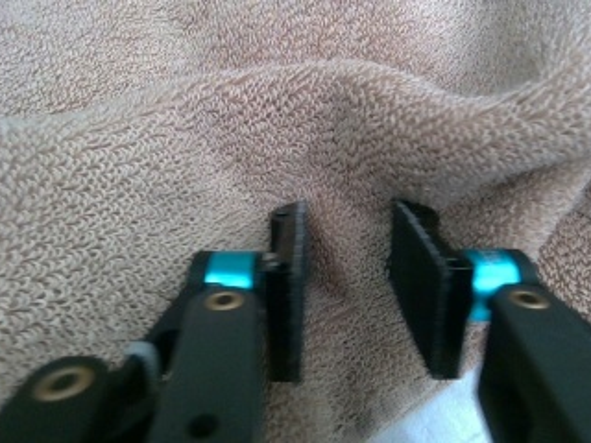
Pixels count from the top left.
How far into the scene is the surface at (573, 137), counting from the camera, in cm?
Looks like 8.2 centimeters.
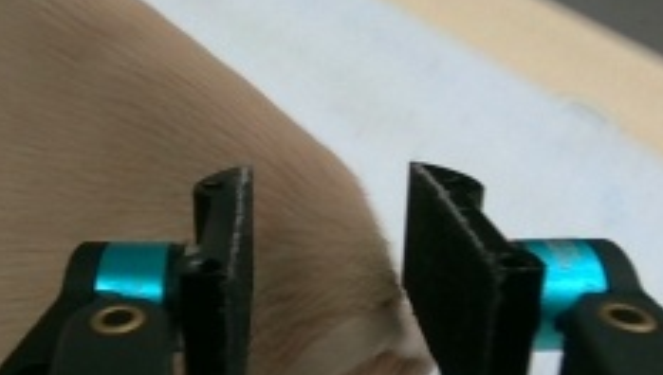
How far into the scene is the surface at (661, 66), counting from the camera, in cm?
Looks like 33.4 centimeters.
